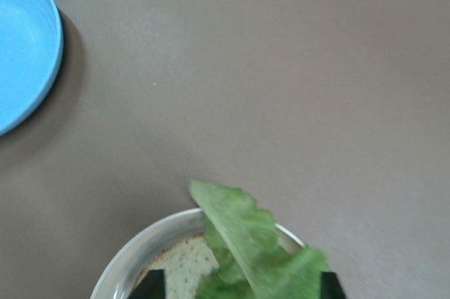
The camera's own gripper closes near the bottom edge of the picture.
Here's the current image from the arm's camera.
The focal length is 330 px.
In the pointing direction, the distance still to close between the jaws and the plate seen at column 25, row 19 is 0.184 m.
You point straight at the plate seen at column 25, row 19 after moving 0.225 m left and 0.183 m up.
